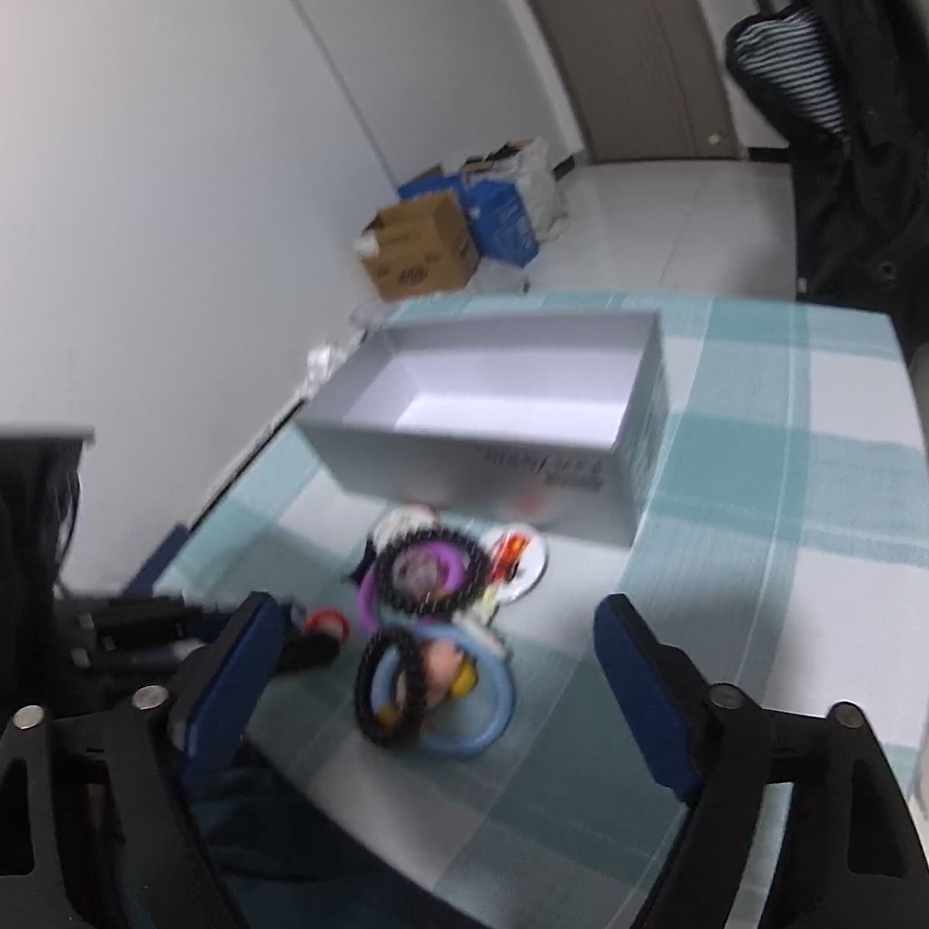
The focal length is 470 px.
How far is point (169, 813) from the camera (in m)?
0.043
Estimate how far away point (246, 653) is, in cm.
8.7
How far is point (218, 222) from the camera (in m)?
0.901
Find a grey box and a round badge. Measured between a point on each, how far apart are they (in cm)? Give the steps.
Grey box: pixel (535, 418), depth ≈ 27.1 cm
Round badge: pixel (514, 548), depth ≈ 20.8 cm
Offset across the image ≈ 6.9 cm
Depth offset = 27.1 - 20.8 = 6.3 cm
Total distance = sqrt(offset across the image^2 + depth offset^2) = sqrt(6.9^2 + 6.3^2) = 9.3 cm
